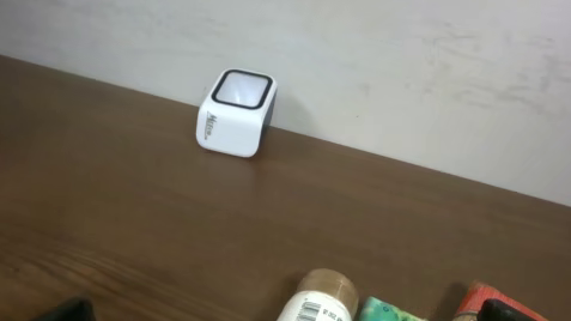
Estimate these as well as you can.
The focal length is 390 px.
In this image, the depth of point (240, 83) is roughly 58 centimetres.
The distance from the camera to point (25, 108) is 58 centimetres.
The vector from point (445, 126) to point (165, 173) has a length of 41 centimetres.
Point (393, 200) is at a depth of 51 centimetres.
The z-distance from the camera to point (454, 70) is 55 centimetres.
